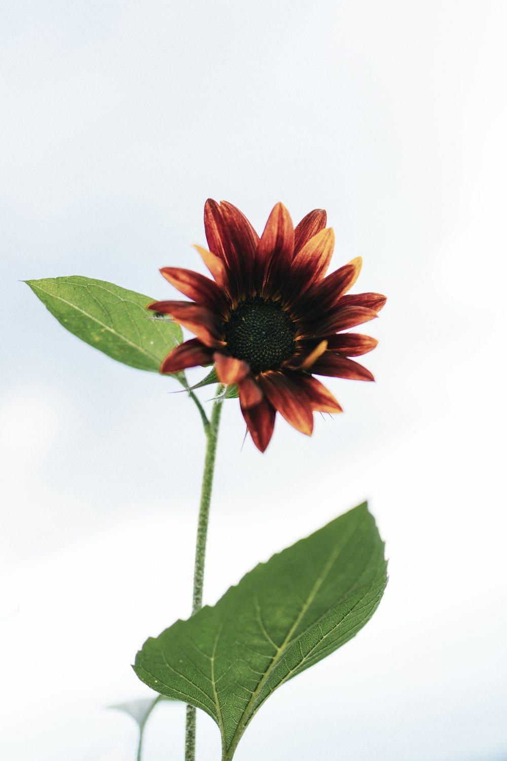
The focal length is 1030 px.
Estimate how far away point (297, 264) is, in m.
0.50
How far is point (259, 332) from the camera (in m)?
0.49
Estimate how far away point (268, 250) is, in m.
0.49
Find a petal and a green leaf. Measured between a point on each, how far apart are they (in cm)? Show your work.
Petal: at (231, 242), depth ~ 48.5 cm
Green leaf: at (109, 319), depth ~ 51.6 cm
Offset across the image ~ 7.1 cm
Depth offset = 51.6 - 48.5 = 3.1 cm
Total distance = sqrt(offset across the image**2 + depth offset**2) = sqrt(7.1**2 + 3.1**2) = 7.7 cm
